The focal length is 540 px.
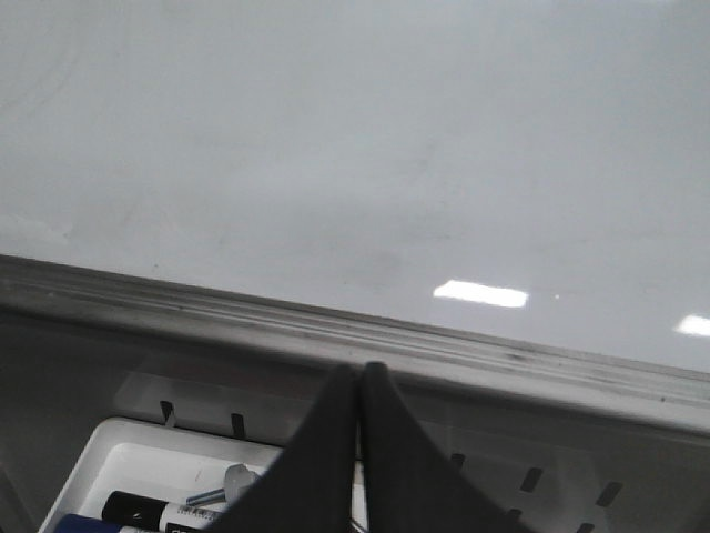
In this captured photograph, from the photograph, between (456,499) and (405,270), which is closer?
(456,499)

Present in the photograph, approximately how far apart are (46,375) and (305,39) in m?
0.241

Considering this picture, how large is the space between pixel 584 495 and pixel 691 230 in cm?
17.4

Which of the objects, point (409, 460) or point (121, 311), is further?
point (121, 311)

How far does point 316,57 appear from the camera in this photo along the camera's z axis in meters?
0.194

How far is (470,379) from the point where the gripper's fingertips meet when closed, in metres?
0.079

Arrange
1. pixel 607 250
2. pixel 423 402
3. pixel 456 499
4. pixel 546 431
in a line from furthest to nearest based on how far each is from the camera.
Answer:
pixel 546 431
pixel 423 402
pixel 607 250
pixel 456 499

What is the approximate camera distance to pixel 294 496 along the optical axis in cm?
6.8

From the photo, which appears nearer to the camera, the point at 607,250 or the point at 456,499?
the point at 456,499

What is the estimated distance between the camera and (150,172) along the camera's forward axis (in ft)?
0.656

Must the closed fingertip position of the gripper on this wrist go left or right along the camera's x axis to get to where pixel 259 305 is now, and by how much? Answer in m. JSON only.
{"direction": "left", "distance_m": 0.037}

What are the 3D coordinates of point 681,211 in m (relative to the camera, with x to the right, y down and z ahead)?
(0.107, -0.014, 0.183)

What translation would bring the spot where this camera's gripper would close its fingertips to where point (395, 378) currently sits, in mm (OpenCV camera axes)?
(12, 11, 72)

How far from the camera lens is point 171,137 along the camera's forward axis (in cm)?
19.9

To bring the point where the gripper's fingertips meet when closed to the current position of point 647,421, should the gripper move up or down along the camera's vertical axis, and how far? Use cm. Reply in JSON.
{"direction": "down", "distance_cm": 2.4}

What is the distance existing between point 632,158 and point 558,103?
0.031 m

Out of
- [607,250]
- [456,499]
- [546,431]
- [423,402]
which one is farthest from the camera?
[546,431]

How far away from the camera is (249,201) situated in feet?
0.646

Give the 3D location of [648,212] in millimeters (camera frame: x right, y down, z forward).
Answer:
(97, -14, 184)

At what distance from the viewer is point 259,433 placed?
0.312m

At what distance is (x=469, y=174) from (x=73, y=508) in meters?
0.265

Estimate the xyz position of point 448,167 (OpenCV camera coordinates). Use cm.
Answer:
(3.1, -3.1, 19.0)

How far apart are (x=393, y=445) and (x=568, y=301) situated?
0.126m

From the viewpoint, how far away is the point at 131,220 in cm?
20.1

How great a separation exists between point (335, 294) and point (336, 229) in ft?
0.077

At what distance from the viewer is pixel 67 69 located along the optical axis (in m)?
0.203

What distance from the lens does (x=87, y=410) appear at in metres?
0.322
